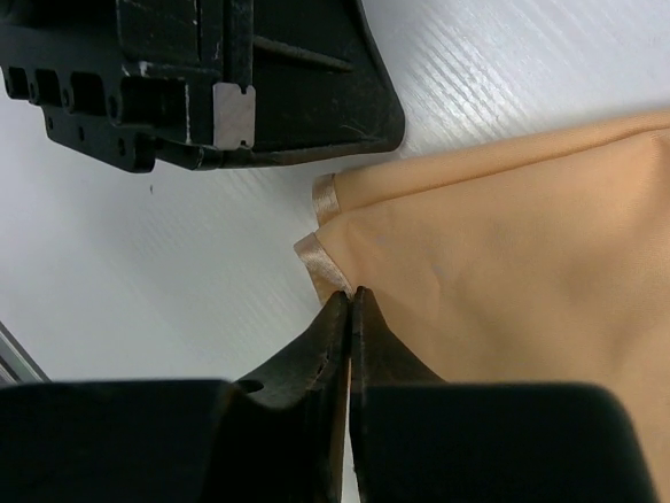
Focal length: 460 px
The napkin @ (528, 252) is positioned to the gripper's right.
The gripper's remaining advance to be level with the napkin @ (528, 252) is 1.6 cm.
